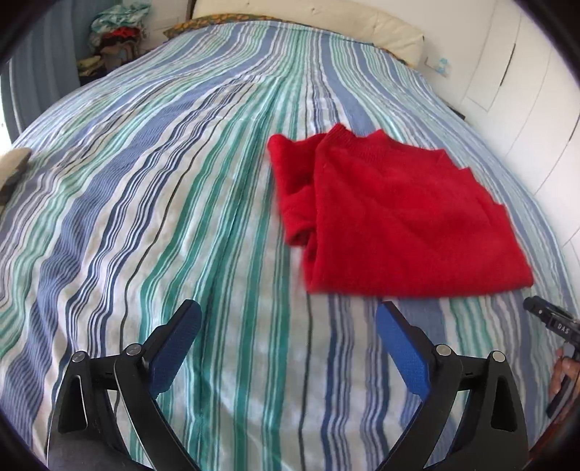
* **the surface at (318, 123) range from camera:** 0.317 meters
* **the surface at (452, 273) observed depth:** 0.162 meters
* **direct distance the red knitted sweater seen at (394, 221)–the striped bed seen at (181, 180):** 0.201 meters
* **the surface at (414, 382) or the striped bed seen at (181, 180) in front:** the surface at (414, 382)
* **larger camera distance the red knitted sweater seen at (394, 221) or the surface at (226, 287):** the red knitted sweater seen at (394, 221)
